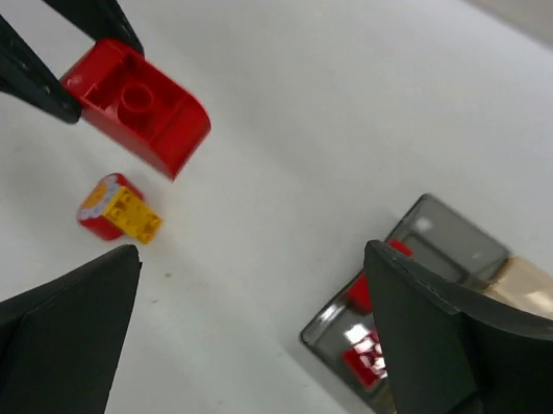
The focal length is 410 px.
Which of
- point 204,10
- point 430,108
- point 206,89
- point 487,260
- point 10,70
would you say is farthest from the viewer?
point 204,10

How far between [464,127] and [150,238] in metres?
0.347

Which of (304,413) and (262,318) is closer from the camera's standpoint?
(304,413)

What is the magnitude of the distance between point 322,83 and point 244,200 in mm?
170

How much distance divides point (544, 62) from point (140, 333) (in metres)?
0.518

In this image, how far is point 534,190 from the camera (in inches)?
15.90

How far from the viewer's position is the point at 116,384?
35.9cm

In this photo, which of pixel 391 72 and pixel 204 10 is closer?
pixel 391 72

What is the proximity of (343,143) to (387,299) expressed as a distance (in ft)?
1.099

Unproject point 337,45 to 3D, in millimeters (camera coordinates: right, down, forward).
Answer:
(75, -197, 498)

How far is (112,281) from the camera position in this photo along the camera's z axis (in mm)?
123

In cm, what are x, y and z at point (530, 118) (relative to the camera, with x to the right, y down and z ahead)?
(26.9, -9.4, 43.7)

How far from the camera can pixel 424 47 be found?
486mm

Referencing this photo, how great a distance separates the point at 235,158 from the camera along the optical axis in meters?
0.443

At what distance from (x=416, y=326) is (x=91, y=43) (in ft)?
1.871

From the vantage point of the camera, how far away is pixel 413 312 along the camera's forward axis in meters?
0.101

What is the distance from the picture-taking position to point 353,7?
0.521 metres

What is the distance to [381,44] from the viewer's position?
0.493m

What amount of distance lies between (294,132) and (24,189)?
0.306 meters

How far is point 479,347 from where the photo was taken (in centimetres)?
7.1

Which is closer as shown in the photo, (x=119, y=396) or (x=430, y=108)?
(x=119, y=396)

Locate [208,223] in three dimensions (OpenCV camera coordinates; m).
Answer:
(-0.068, 0.016, 0.414)

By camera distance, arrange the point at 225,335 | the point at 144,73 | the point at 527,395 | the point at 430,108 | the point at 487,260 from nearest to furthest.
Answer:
the point at 527,395
the point at 144,73
the point at 487,260
the point at 225,335
the point at 430,108
